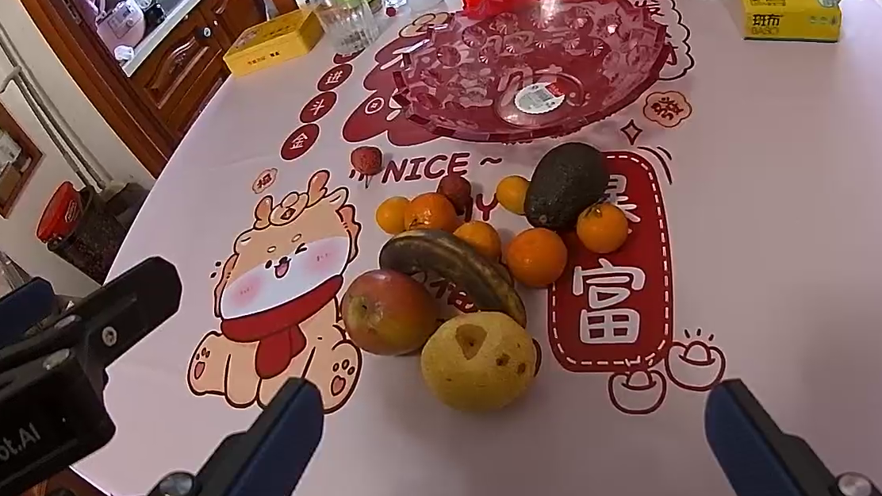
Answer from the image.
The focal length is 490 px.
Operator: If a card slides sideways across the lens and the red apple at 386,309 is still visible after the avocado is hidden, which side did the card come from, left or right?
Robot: Right
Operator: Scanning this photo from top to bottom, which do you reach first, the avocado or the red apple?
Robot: The avocado
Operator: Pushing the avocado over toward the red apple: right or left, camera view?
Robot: Left
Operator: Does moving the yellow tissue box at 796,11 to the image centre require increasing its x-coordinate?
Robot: No
